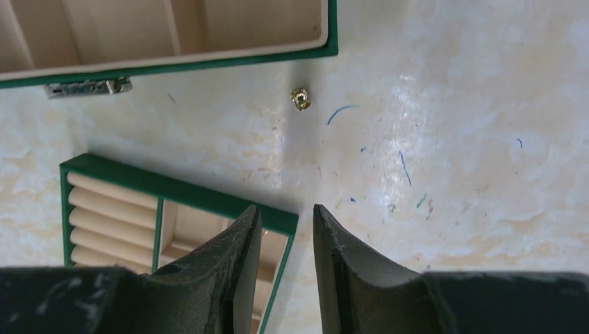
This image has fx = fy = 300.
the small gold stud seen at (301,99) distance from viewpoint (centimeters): 17.7
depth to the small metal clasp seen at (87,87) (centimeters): 13.2
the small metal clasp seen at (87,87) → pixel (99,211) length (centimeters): 10.3
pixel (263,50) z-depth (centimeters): 11.3
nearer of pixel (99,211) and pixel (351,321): pixel (351,321)
